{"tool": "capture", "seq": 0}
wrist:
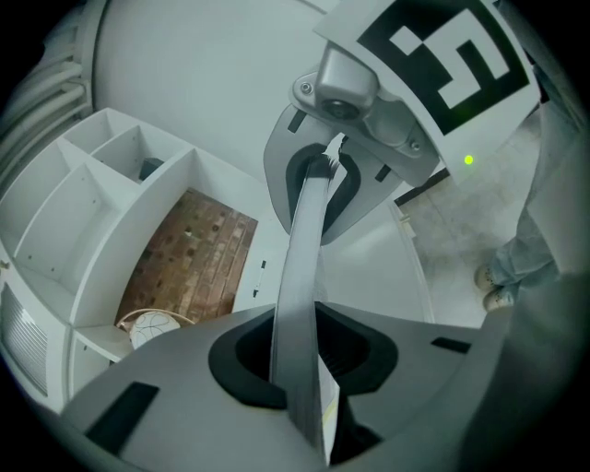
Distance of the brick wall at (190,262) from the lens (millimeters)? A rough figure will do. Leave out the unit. 520
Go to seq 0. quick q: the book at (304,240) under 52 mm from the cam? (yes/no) no
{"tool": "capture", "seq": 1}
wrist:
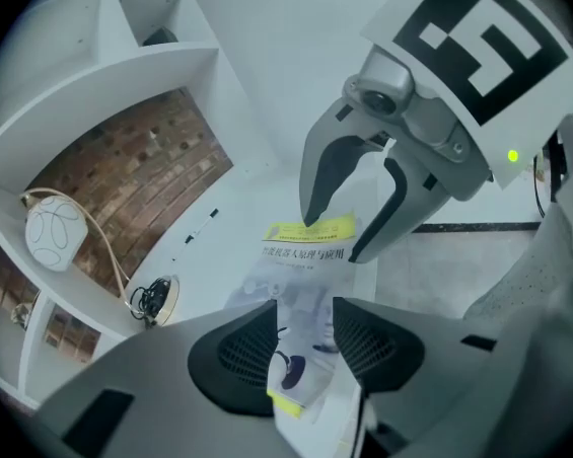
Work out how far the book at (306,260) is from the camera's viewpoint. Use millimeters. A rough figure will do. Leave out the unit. 217
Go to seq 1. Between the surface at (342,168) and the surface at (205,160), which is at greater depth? surface at (205,160)
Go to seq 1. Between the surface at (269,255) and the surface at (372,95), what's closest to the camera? surface at (372,95)
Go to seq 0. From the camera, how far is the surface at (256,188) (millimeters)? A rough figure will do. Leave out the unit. 595
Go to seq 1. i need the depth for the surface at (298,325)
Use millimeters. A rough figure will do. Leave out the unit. 158
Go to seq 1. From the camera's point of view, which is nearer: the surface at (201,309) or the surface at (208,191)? surface at (201,309)
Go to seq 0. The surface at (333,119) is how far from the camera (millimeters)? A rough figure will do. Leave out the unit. 62
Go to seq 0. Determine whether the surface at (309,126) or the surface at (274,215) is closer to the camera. surface at (309,126)
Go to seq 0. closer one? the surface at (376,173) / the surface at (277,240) surface at (376,173)
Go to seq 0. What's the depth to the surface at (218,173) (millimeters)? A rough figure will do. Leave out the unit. 534
